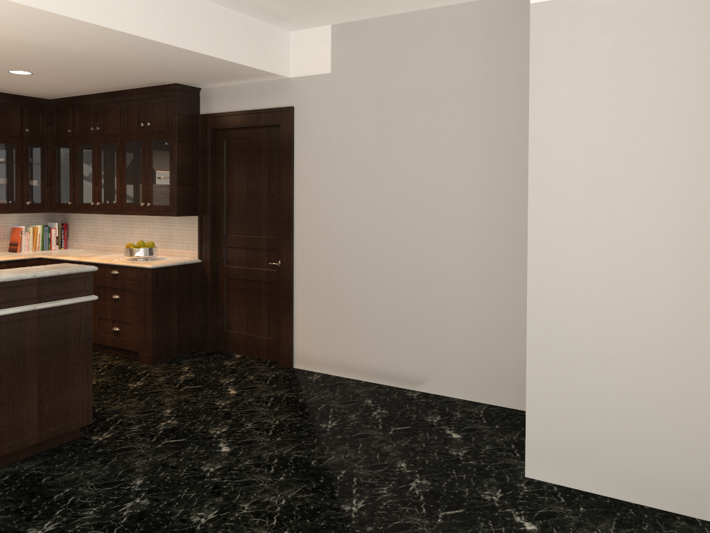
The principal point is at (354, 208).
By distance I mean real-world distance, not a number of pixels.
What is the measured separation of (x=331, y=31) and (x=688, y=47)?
118 inches

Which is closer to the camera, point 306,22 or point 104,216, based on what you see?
point 306,22

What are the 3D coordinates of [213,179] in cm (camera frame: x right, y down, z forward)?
(-139, -29, 600)

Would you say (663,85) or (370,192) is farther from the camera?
(370,192)

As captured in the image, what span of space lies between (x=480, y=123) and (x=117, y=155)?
3.74 metres

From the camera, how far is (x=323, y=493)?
3175 millimetres

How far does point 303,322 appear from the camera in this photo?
542 cm

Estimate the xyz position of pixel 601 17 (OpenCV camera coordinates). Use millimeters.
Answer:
(1262, -977, 3135)

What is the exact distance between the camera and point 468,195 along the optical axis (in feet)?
15.1

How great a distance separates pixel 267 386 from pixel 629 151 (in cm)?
329

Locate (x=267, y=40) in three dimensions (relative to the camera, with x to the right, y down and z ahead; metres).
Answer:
(-0.74, -1.42, 5.18)

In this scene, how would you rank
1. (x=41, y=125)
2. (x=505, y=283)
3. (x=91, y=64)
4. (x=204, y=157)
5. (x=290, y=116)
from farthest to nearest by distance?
(x=41, y=125)
(x=204, y=157)
(x=290, y=116)
(x=91, y=64)
(x=505, y=283)

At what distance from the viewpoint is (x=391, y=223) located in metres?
4.95

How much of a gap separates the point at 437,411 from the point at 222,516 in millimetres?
1908

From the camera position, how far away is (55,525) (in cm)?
286

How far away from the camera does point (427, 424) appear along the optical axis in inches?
163

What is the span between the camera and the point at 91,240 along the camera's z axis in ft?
22.7

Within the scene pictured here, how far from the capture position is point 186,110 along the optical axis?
5.87 metres

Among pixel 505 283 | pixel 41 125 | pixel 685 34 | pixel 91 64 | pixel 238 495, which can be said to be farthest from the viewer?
pixel 41 125

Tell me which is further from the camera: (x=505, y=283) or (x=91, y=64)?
(x=91, y=64)

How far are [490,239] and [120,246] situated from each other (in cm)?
416

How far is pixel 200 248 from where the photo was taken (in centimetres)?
603

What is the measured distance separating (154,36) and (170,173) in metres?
1.90
